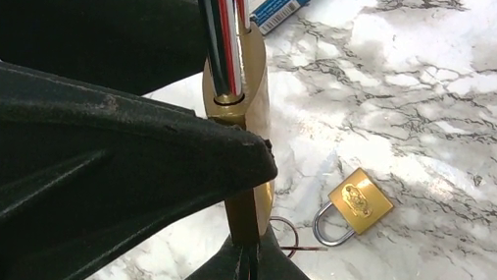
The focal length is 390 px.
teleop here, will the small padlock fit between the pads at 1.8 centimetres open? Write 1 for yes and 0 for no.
0

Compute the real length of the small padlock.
Maybe 5.8 centimetres.

